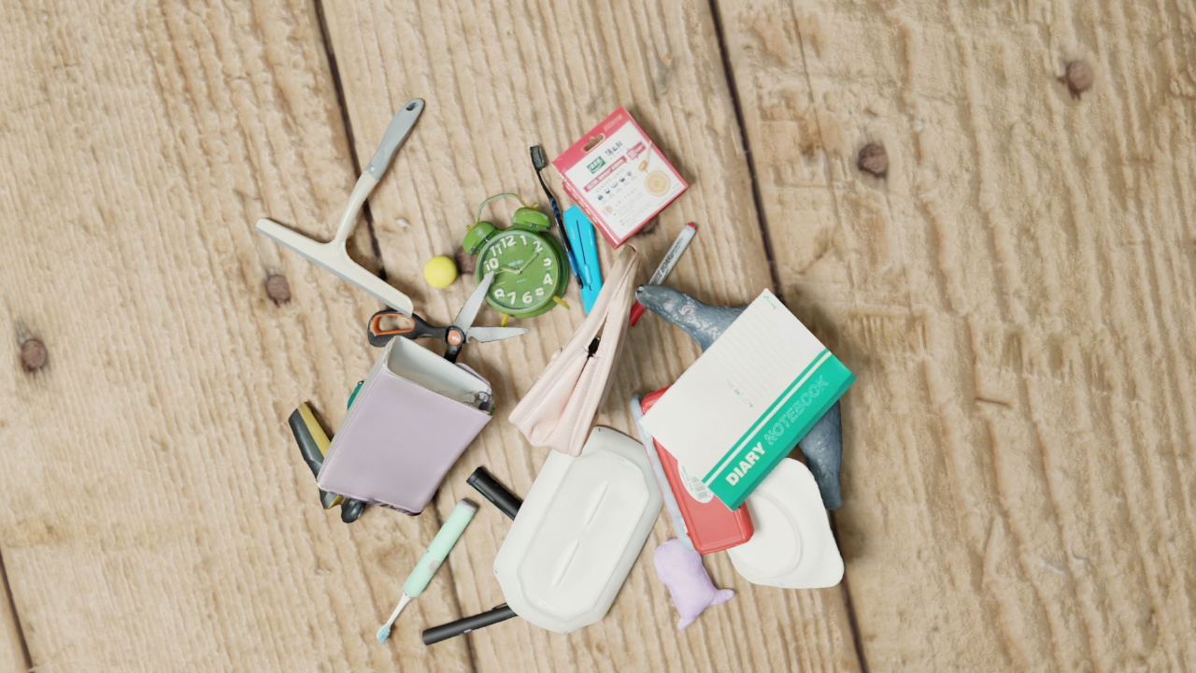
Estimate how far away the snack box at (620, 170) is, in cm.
103.1
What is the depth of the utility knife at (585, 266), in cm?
106.8
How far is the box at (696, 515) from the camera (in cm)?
103.0
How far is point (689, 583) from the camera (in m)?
1.059
